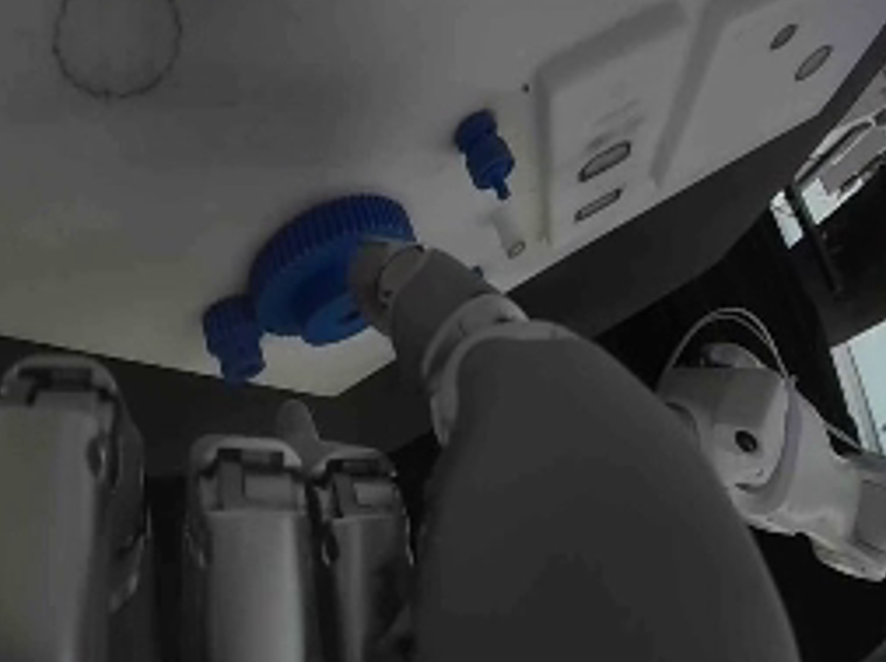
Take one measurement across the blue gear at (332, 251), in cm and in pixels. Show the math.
Physical size ≈ 4.7 cm
Edge pixels: (286, 333), (362, 199)
Size in the image = √((362 − 286)² + (333 − 199)²) = 154 px
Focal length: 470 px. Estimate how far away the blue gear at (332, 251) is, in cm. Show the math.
Depth = focal length × physical size / size in the image = 470 × 4.7 / 154 = 14.3 cm
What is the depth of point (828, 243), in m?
1.13
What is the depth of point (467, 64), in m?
0.11
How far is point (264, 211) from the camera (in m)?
0.13
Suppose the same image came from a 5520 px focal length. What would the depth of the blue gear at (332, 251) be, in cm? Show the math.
Depth = focal length × physical size / size in the image = 5520 × 4.7 / 154 = 168.5 cm
